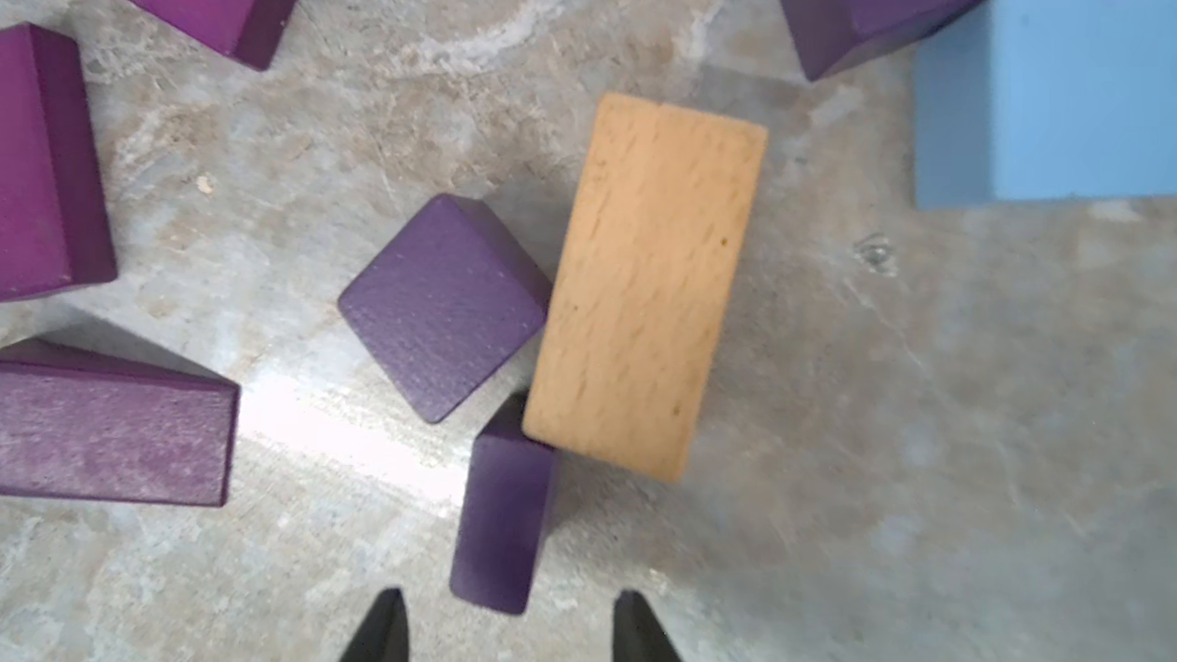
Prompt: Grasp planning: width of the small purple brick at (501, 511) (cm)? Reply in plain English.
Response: A gripper closing on the small purple brick at (501, 511) needs an opening of about 1.8 centimeters.

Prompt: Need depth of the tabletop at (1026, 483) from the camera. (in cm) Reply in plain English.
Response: The distance from the camera to the tabletop at (1026, 483) is 14.7 centimeters.

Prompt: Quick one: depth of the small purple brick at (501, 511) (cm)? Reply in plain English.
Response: The small purple brick at (501, 511) sits 13.2 centimeters from the camera.

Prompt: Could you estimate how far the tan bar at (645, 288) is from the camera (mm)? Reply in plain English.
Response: Seen from the camera, the tan bar at (645, 288) lies at a depth of 128 millimeters.

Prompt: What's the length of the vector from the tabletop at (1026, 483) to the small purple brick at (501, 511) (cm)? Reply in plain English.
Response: The small purple brick at (501, 511) lies at a distance from the tabletop at (1026, 483) of about 12.4 centimeters.

